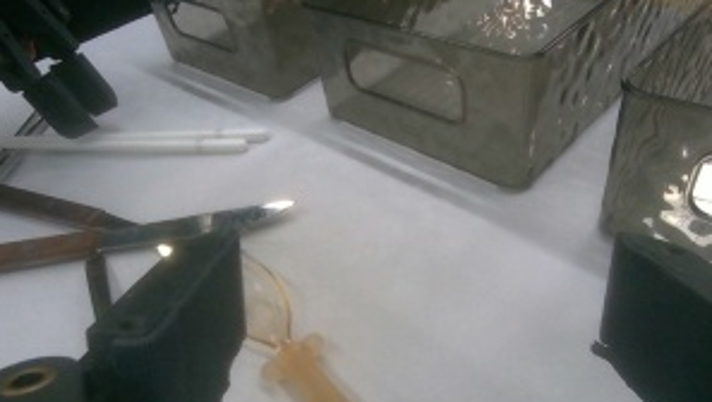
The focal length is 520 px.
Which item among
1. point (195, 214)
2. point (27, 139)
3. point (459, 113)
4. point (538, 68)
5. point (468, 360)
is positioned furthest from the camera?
point (27, 139)

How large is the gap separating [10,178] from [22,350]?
0.535 feet

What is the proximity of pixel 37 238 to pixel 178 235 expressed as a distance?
8.3cm

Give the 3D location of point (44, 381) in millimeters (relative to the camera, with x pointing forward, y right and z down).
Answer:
(62, -37, 22)

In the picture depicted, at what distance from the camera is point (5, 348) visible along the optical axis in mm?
243

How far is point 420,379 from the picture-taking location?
0.652 ft

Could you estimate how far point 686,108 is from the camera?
17.9cm

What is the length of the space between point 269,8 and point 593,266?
0.25 meters

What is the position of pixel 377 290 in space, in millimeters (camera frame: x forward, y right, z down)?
(236, 10, 41)

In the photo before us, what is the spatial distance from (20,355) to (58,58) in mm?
211

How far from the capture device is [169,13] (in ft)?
1.36

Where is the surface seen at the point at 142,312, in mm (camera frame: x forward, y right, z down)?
(71, -29, 15)

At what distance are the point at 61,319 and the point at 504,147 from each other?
0.23 m

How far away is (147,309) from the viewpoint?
72 millimetres

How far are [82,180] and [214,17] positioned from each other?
142mm

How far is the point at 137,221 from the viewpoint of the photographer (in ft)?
0.99

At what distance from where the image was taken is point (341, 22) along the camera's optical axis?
28.9 centimetres

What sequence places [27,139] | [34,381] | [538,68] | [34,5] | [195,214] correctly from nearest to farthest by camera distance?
[34,381] → [538,68] → [195,214] → [34,5] → [27,139]

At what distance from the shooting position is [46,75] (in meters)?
0.33

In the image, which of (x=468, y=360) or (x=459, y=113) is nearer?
(x=468, y=360)

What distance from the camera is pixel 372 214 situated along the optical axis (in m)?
0.28

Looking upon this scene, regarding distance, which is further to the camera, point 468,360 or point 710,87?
point 710,87

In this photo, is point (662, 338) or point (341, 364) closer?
point (662, 338)
